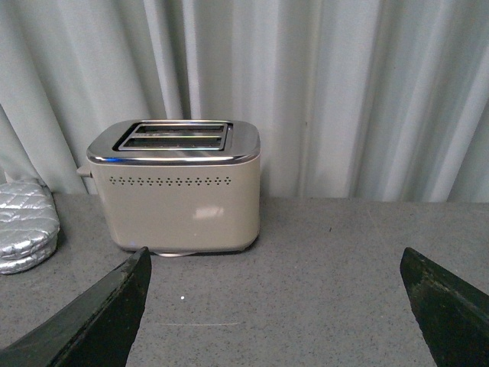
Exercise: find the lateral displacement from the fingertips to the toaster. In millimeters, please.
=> Left: 99 mm
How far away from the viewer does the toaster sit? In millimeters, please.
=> 421 mm
